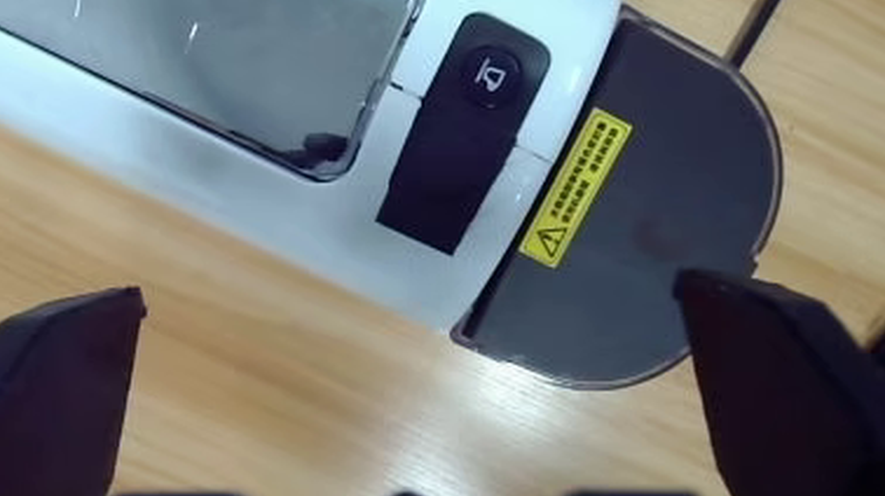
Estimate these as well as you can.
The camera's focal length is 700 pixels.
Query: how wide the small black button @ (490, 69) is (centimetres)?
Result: 1.2 centimetres.
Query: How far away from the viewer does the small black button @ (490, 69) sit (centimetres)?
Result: 14.4 centimetres.
